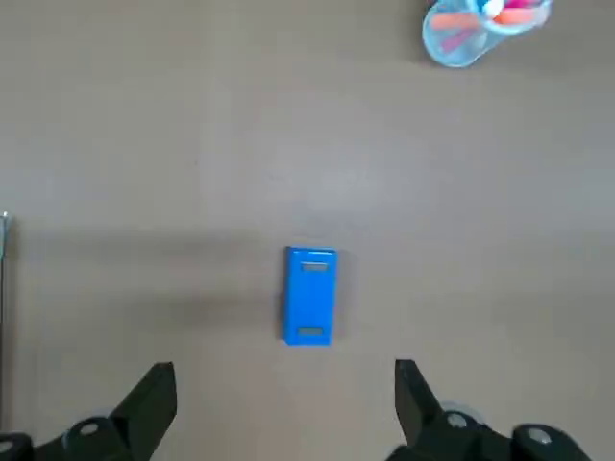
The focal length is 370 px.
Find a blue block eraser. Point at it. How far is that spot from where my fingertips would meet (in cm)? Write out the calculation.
Where the fingertips would meet: pixel (288, 362), depth ≈ 15.6 cm
Blue block eraser: pixel (310, 266), depth ≈ 40.7 cm
Forward = object depth − fingertip depth = 40.7 − 15.6 = 25.1 cm
Right of the fingertips ≈ 1.1 cm
Down from the fingertips ≈ -1.7 cm
Distance = √(forward² + right² + down²) = √(25.1² + 1.1² + (-1.7)²) = 25.2 cm
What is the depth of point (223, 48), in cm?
41.4
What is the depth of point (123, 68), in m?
0.404
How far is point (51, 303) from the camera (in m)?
0.412
